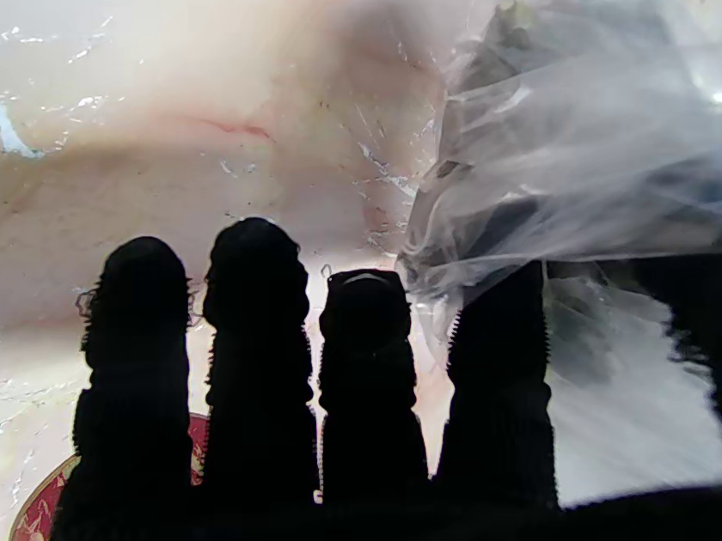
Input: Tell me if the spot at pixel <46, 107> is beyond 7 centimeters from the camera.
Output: yes
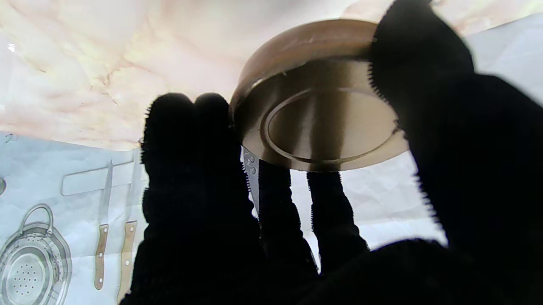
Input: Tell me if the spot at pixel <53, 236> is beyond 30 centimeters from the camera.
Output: yes
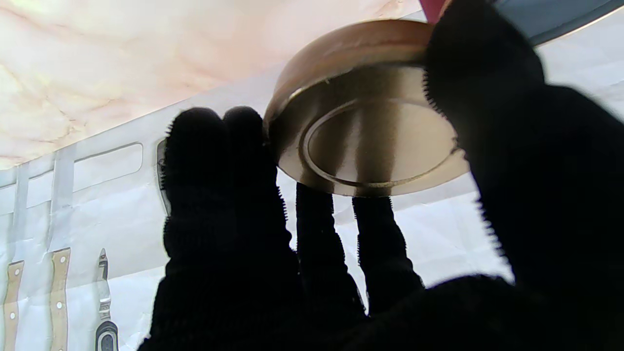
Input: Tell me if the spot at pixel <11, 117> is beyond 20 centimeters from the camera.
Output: yes
